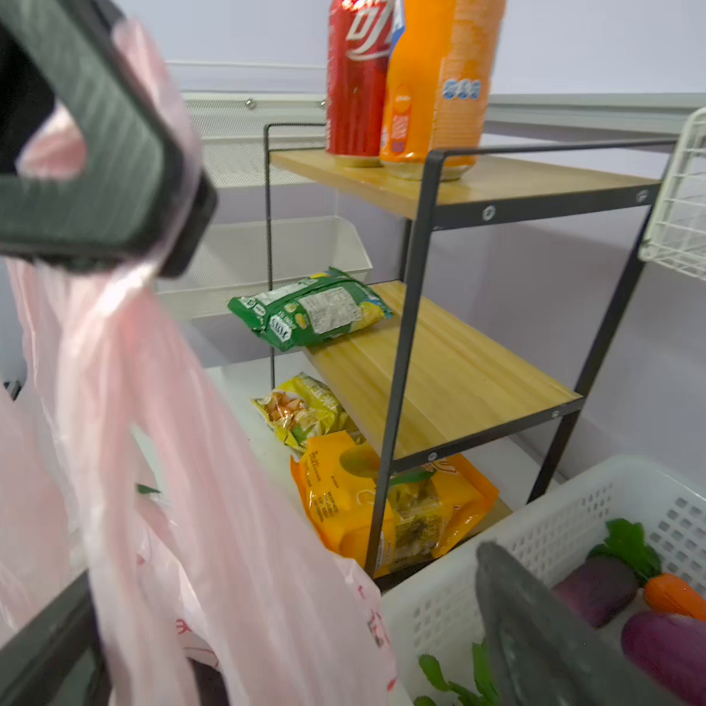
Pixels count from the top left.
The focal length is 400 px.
Stitching this image onto the right end of a panorama, would the eggplant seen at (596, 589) sit nearer the stitch line than the far edge? Answer: No.
From which side of the photo should a sideways-moving cover start so that the green snack packet seen at (322, 307) stays visible longer than the eggplant, right or left? Answer: Right.
Viewing this photo on a small screen that starts at the top and scrolls down, which of the green snack packet seen at (322, 307) or the eggplant comes into view first? Answer: The green snack packet.
To carry the carrot over to the green snack packet seen at (322, 307), should the arm head toward the right side of the frame? Answer: No.
To make the centring error on the carrot worse, should the camera be rotated right or left? Answer: Left.
Viewing this photo on a small screen that starts at the top and scrolls down, which of the green snack packet seen at (322, 307) or the eggplant comes into view first? Answer: The green snack packet.
